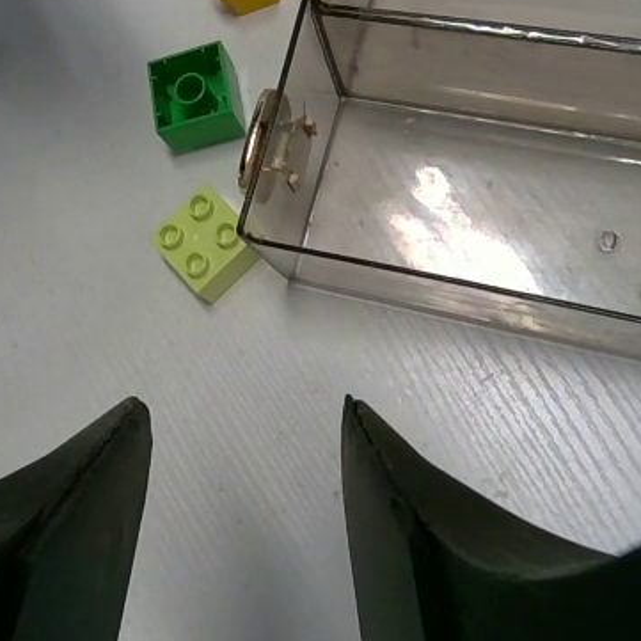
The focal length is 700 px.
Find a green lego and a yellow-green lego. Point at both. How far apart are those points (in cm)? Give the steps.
Green lego: pixel (196, 96), depth ≈ 28.4 cm
Yellow-green lego: pixel (199, 244), depth ≈ 26.5 cm
Difference in the image plane ≈ 6.3 cm
Depth difference = 28.4 − 26.5 = 1.9 cm
Straight-line distance = √(difference in the image plane² + depth difference²) = √(6.3² + 1.9²) = 6.6 cm
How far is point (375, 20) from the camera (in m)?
0.215
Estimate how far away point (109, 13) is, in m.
0.314
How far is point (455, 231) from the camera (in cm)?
26.0
